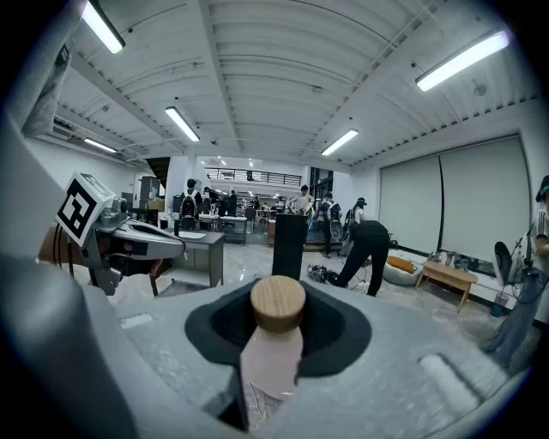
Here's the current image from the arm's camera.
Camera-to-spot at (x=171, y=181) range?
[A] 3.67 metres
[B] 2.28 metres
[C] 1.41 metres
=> [A] 3.67 metres
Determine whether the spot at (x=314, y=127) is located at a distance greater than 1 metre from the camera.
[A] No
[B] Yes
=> [B] Yes
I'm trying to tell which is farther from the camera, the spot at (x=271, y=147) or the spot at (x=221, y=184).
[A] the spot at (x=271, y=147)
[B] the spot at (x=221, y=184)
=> [B] the spot at (x=221, y=184)
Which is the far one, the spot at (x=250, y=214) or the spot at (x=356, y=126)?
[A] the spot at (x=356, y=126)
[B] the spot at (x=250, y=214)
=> [B] the spot at (x=250, y=214)
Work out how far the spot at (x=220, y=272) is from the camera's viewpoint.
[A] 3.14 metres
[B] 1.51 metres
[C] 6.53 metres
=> [B] 1.51 metres
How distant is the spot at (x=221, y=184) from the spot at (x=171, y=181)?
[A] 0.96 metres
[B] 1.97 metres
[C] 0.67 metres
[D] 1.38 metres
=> [B] 1.97 metres
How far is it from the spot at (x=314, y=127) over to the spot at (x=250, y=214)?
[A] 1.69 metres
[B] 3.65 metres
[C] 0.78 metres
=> [B] 3.65 metres
